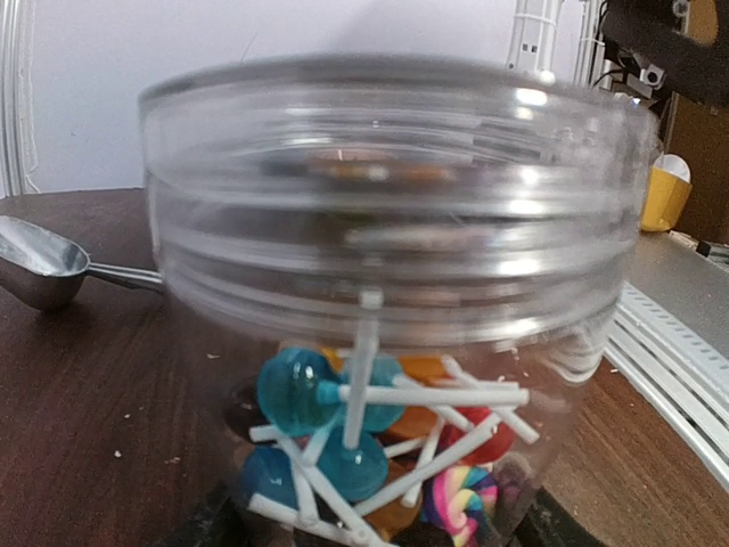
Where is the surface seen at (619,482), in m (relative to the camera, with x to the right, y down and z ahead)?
(0.110, 0.089, 0.132)

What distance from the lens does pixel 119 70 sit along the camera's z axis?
444 mm

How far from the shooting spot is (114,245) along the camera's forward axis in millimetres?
291

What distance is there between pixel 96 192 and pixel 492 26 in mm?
669

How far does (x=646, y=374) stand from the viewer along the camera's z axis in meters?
0.209

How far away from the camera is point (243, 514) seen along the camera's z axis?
67mm

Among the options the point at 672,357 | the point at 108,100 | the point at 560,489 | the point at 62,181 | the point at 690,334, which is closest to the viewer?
the point at 560,489

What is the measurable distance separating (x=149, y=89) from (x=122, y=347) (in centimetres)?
48.9

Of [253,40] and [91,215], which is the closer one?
[91,215]

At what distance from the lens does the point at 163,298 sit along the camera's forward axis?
225 millimetres

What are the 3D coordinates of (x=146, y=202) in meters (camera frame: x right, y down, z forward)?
(-0.283, -0.103, 0.413)

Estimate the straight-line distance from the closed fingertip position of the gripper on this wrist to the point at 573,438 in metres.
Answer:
0.118

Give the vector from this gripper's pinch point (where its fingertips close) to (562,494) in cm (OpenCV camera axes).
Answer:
(7.6, 3.3, 3.6)

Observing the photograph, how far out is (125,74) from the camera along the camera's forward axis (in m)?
0.450

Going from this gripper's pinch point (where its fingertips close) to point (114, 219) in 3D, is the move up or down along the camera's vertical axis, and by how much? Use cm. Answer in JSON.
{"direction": "up", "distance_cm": 12.5}

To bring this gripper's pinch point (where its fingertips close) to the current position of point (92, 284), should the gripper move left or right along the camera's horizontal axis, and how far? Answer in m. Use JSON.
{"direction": "left", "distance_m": 0.207}

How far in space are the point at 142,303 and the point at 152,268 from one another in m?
0.056

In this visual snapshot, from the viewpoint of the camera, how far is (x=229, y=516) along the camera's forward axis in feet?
0.212

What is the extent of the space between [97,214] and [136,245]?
137mm

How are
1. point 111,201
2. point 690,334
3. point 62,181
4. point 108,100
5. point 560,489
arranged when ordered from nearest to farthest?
point 560,489, point 690,334, point 111,201, point 108,100, point 62,181

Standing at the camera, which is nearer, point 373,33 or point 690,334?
point 690,334

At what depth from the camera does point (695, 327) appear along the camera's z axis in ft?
0.890

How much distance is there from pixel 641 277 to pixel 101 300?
0.517 m

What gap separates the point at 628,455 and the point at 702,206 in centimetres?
82.9

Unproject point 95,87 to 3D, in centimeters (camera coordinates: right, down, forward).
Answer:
(-44.7, -31.7, 44.6)

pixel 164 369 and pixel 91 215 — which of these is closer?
pixel 164 369

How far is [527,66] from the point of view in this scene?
35.2 centimetres
